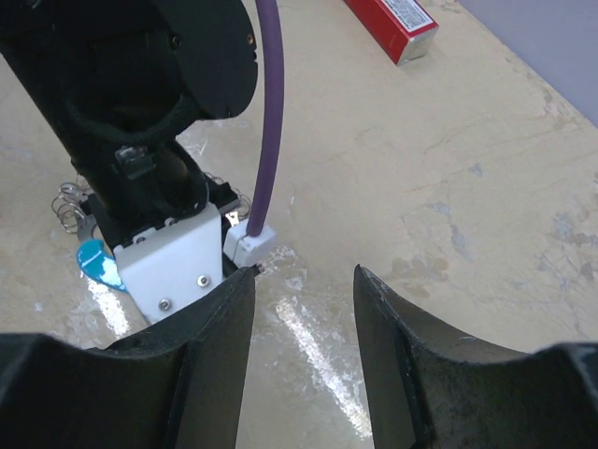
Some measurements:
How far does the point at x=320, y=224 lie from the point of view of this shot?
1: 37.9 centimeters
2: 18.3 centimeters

1

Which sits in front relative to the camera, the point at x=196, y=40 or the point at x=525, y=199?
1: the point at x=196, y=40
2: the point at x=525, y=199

1

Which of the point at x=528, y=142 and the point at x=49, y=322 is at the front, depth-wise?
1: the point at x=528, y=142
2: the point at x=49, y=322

2

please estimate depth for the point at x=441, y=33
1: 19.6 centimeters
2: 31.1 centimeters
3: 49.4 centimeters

3

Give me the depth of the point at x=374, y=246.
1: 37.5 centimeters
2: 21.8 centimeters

1

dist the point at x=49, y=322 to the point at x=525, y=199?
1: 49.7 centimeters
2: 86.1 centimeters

1

